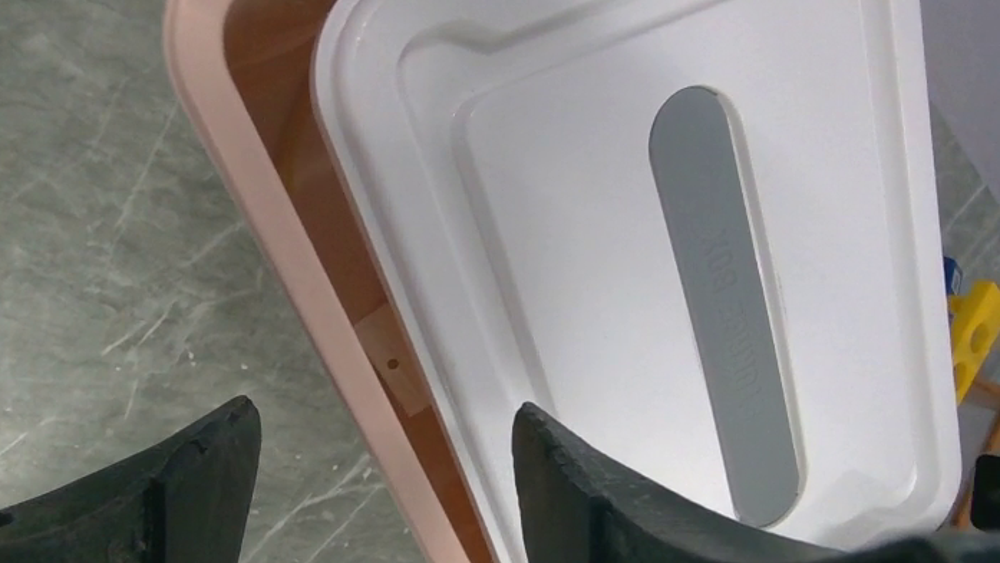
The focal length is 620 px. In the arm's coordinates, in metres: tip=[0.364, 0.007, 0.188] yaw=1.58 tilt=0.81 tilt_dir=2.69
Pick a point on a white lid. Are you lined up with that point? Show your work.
White lid: at (561, 219)
Spot straight below the gripper: (340, 374)
Offset right in the image: about 0.068 m
Offset up in the image: about 0.044 m
Image right, in the arm's axes = (cos(yaw), sin(yaw)) = (cos(1.58), sin(1.58)) = (-0.009, 1.000)
Image up, in the arm's axes = (-sin(yaw), cos(yaw)) = (-1.000, -0.009)
Move = offset right * image right + offset up * image up = 0.068 * (-0.009, 1.000) + 0.044 * (-1.000, -0.009) = (-0.045, 0.068) m
New position = tip + move = (0.364, 0.007) + (-0.045, 0.068) = (0.319, 0.075) m
Length of the move = sqrt((-0.045)^2 + 0.068^2) = 0.082 m
Lined up (within 0.02 m)? 0.082 >= 0.02, so no
